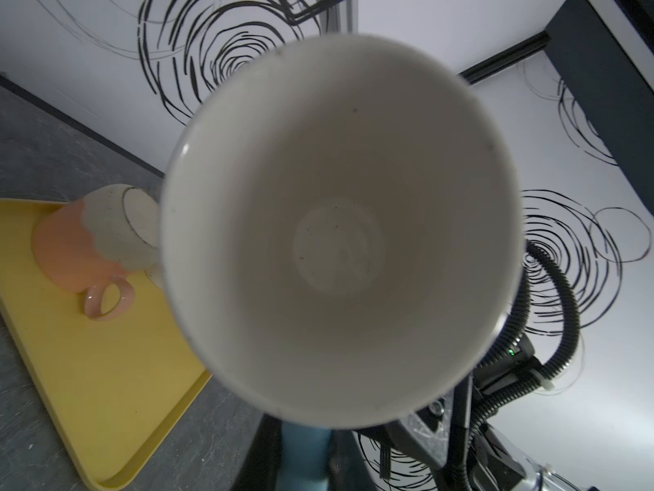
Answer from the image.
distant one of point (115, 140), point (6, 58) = Point (115, 140).
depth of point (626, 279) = 25.9 in.
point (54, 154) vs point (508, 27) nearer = Point (54, 154).
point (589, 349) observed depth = 25.4 in.
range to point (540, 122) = 28.6 in.
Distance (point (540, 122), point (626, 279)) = 15.0 in.
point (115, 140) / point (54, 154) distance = 6.3 in.
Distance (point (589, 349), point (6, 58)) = 42.8 in.
